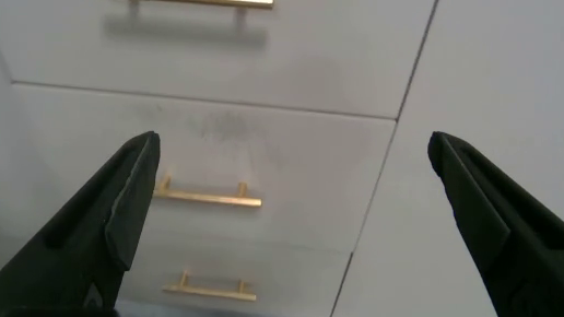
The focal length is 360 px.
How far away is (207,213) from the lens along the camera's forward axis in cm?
51.3

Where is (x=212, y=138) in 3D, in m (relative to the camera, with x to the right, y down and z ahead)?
(-0.082, -0.024, 0.419)

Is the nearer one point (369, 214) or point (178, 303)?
point (369, 214)

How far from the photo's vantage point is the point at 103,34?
331mm

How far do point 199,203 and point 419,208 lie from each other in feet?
1.00

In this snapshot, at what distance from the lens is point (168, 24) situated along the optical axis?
0.33 m

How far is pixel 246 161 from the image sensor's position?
1.456 ft

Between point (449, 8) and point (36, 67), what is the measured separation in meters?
0.40

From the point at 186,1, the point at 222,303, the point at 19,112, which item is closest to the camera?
the point at 186,1

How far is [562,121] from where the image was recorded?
0.40 meters

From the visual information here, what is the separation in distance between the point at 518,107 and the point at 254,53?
29.0 cm

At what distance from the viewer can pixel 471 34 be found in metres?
0.34

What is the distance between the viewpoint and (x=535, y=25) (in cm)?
32.8

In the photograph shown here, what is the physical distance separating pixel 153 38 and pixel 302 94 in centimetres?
15.8

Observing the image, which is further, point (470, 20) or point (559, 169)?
point (559, 169)

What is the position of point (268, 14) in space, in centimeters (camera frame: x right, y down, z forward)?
(-1.3, -13.1, 32.3)

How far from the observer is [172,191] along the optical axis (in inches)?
18.36

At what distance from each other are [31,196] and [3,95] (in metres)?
0.18

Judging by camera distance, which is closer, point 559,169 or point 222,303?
point 559,169

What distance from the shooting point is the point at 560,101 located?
0.39 meters

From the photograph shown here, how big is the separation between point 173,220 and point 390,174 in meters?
0.32

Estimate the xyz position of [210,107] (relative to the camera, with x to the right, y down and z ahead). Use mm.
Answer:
(-79, -56, 388)

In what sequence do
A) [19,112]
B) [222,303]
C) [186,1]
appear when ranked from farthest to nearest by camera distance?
1. [222,303]
2. [19,112]
3. [186,1]
